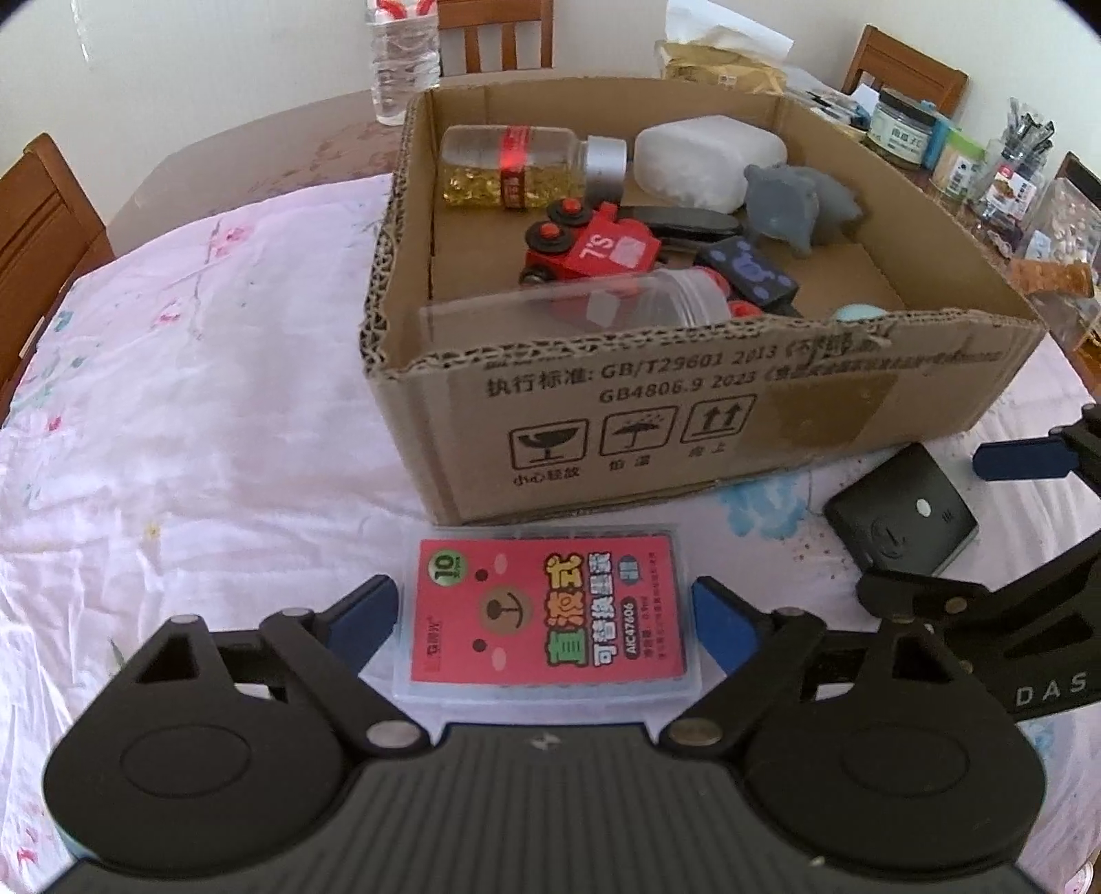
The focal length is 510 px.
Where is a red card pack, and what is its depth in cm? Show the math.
Position in the image: (541, 609)
Opposite edges: (413, 614), (680, 608)
Span in the image = √((680 − 413)² + (614 − 608)²) = 267 px
Real span ≈ 7.9 cm
Distance = focal length × real span ÷ span in the image = 510 × 7.9 ÷ 267 = 15.1 cm
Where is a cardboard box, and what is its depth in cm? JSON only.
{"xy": [594, 420], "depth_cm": 12.7}
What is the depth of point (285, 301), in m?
0.229
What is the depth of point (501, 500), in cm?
15.2
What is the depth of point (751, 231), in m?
0.222
